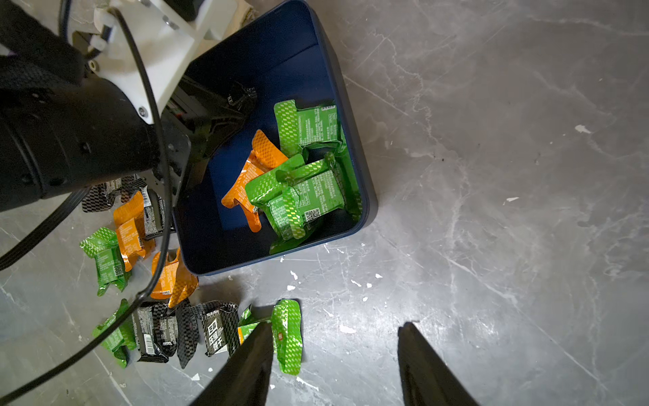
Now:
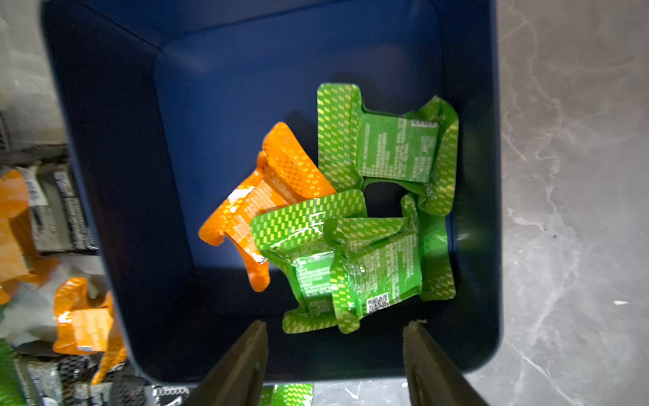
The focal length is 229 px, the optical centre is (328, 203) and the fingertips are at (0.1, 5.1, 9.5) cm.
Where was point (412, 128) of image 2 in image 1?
[322, 112]
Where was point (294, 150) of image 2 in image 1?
[265, 143]
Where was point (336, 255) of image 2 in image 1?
[286, 190]
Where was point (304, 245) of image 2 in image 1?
[274, 193]
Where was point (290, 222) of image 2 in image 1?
[266, 183]
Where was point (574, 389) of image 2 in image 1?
[502, 283]
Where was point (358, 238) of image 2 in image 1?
[298, 178]
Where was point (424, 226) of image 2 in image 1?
[343, 168]
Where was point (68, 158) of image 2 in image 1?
[161, 178]
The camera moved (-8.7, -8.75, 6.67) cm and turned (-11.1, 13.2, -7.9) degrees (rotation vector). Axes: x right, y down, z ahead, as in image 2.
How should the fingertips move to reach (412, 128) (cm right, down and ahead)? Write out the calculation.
Same point in image 1: (322, 112)
Lens distortion: small
With the camera's turn undone = (322, 112) rotated by (11.1, -13.2, 7.9) degrees = (282, 48)
Shift in x = 282 − 412 = -130 px
Pixels from centre = 282 − 328 = -46 px
Depth = (focal length × move right − pixels from centre × move ahead) / shift = (229 × (-8.7) − (-46) × 6.67) / (-130) = (-1992.3 − (-306.82)) / (-130) = -1685.48 / (-130) = 13.0 cm
Right of the camera ≈ 4.7 cm
Down from the camera ≈ -3.9 cm
Offset = (right, down, depth) − fingertips = (4.7, -3.9, 13.0) − (0.1, 5.1, 9.5) = (4.6, -9.0, 3.5) cm
If I closed now, would that point be between the fingertips? no
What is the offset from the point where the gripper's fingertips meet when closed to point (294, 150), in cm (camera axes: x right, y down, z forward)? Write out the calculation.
Same point in image 1: (265, 143)
Lens distortion: small
With the camera's turn undone = (265, 143) rotated by (11.1, -13.2, 7.9) degrees = (209, 69)
Shift in x = 209 − 294 = -85 px
Pixels from centre = 209 − 328 = -119 px
Depth = (focal length × move right − pixels from centre × move ahead) / shift = (229 × (-8.7) − (-119) × 6.67) / (-85) = (-1992.3 − (-793.73)) / (-85) = -1198.57 / (-85) = 14.1 cm
Right of the camera ≈ -2.1 cm
Down from the camera ≈ -3.0 cm
Offset = (right, down, depth) − fingertips = (-2.1, -3.0, 14.1) − (0.1, 5.1, 9.5) = (-2.2, -8.1, 4.6) cm
If I closed now, would that point be between the fingertips? no
